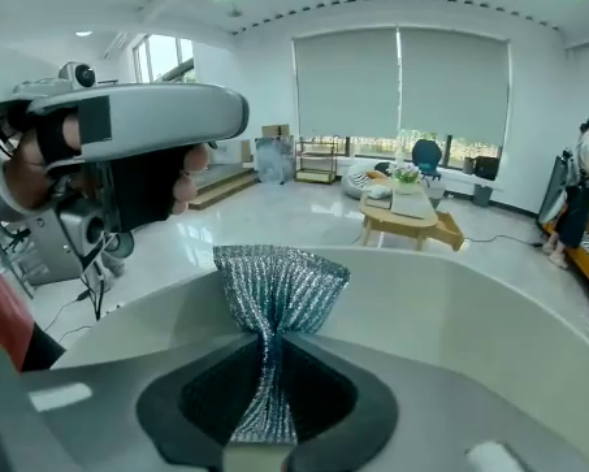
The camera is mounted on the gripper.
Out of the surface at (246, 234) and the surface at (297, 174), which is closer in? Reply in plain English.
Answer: In the depth comparison of the surface at (246, 234) and the surface at (297, 174), the closer one is the surface at (246, 234).
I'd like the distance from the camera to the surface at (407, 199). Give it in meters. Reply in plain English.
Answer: From the viewpoint of this photo, the surface at (407, 199) is 1.11 m away.
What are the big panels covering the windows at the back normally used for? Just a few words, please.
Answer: Blocking out sunlight
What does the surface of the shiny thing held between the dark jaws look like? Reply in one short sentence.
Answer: It is silvery and glittery, with many fine pleats or ridges.
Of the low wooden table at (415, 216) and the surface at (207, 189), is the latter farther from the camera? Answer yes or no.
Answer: yes
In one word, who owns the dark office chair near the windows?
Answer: Unknown
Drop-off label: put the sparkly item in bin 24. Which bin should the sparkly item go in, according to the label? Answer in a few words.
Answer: Bin 24
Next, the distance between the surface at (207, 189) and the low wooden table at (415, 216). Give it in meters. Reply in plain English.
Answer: Taking depth into account, the surface at (207, 189) and the low wooden table at (415, 216) are 2.85 m apart.
